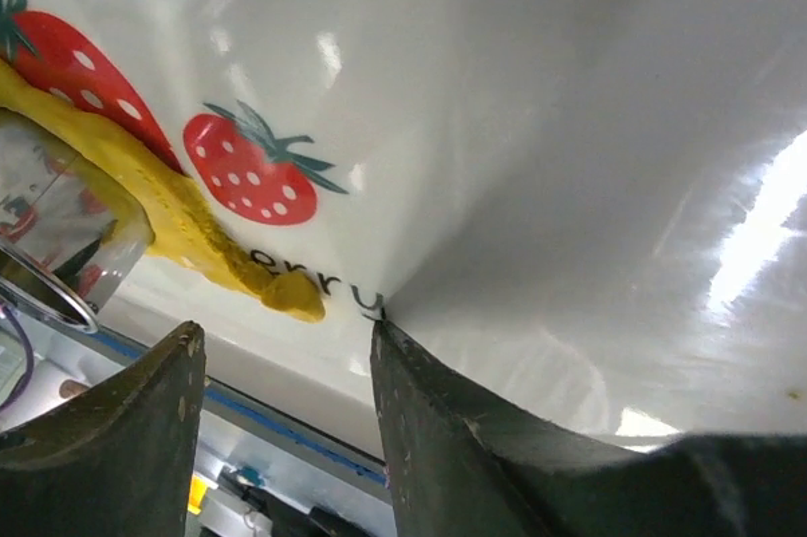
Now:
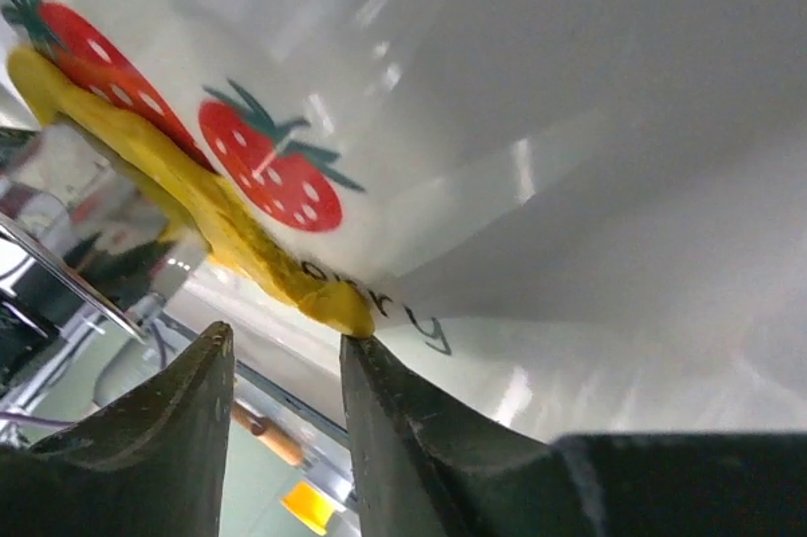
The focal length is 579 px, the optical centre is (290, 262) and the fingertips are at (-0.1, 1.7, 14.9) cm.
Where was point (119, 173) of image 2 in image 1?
[74, 166]
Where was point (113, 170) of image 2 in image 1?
[68, 163]
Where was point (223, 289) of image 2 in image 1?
[134, 276]
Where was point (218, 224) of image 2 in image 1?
[178, 219]
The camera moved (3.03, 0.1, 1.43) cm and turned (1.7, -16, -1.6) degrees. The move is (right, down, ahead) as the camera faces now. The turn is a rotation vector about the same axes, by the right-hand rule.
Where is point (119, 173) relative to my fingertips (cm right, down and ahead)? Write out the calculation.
In image 1: (74, 166)
Lens distortion: small
Corrected for the turn = (74, 166) rotated by (-1.7, 16, 1.6) degrees = (248, 185)
Disparity in x = 248 - 119 = 129 px
Pixels from centre = 248 - 290 = -42 px
Depth = (focal length * move right - pixels from centre * move ahead) / disparity = (579 * 3.03 - (-42) * 1.43) / 129 = (1754.37 - (-60.06)) / 129 = 1814.43 / 129 = 14.1 cm
Right of the camera = (x - centre x) * depth / focal length = (119 - 290) * 14.1 / 579 = -4.2 cm
Down from the camera = (y - centre y) * depth / focal length = (173 - 262) * 14.1 / 579 = -2.2 cm
From the fingertips = (right, down, depth) - fingertips = (-4.2, -2.2, 14.1) - (-0.1, 1.7, 14.9) = (-4.1, -3.9, -0.8) cm
Between the fingers? no
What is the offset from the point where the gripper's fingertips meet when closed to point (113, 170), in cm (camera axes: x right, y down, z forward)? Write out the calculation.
In image 1: (68, 163)
Lens distortion: small
Corrected for the turn = (68, 163) rotated by (-1.7, 16, 1.6) degrees = (243, 183)
Disparity in x = 243 - 113 = 130 px
Pixels from centre = 243 - 290 = -47 px
Depth = (focal length * move right - pixels from centre * move ahead) / disparity = (579 * 3.03 - (-47) * 1.43) / 130 = (1754.37 - (-67.21)) / 130 = 1821.58 / 130 = 14.0 cm
Right of the camera = (x - centre x) * depth / focal length = (113 - 290) * 14.0 / 579 = -4.3 cm
Down from the camera = (y - centre y) * depth / focal length = (170 - 262) * 14.0 / 579 = -2.2 cm
From the fingertips = (right, down, depth) - fingertips = (-4.3, -2.2, 14.0) - (-0.1, 1.7, 14.9) = (-4.2, -3.9, -0.9) cm
Between the fingers? no
